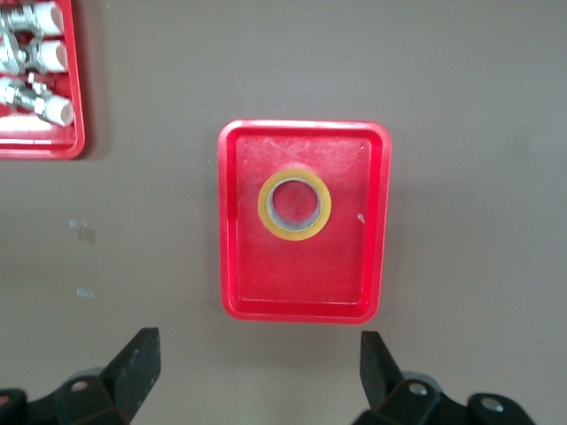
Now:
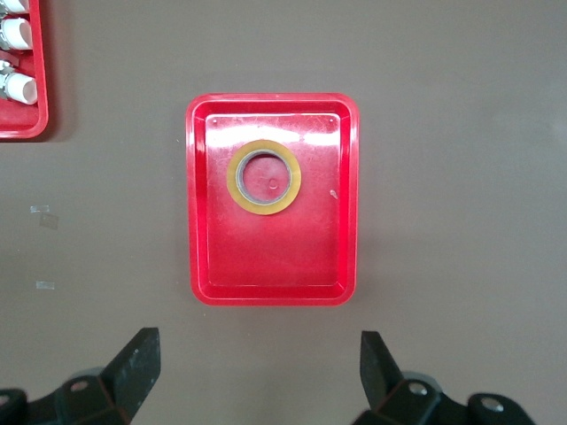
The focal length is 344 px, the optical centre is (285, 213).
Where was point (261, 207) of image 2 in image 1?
[291, 233]
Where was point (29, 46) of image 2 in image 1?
[65, 69]
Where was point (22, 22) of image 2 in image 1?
[58, 45]
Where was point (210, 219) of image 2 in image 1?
[240, 238]
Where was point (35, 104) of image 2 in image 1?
[72, 125]
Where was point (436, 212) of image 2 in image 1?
[462, 239]
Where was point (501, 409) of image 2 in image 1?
on the gripper
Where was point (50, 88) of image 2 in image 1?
[85, 110]
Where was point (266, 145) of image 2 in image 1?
[297, 174]
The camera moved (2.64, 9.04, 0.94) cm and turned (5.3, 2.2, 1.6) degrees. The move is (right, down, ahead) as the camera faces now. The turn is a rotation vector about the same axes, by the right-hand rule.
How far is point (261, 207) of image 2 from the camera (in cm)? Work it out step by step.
Same point in image 1: (291, 233)
Lens distortion: small
With the camera's turn undone = (291, 233) rotated by (-5.3, -2.2, -1.6) degrees = (279, 265)
Disparity in y = 265 − 207 = 58 px
Pixels from centre = 265 − 213 = 52 px
Depth = (focal length × move down − pixels from centre × move ahead) / disparity = (344 × 9.04 − 52 × 0.94) / 58 = (3109.76 − 48.88) / 58 = 3060.88 / 58 = 52.8 cm
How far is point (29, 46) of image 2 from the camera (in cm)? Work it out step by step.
Same point in image 1: (65, 69)
Lens distortion: small
With the camera's turn undone = (65, 69) rotated by (-5.3, -2.2, -1.6) degrees = (50, 108)
Disparity in y = 108 − 46 = 62 px
Pixels from centre = 108 − 213 = -105 px
Depth = (focal length × move down − pixels from centre × move ahead) / disparity = (344 × 9.04 − (-105) × 0.94) / 62 = (3109.76 − (-98.7)) / 62 = 3208.46 / 62 = 51.7 cm
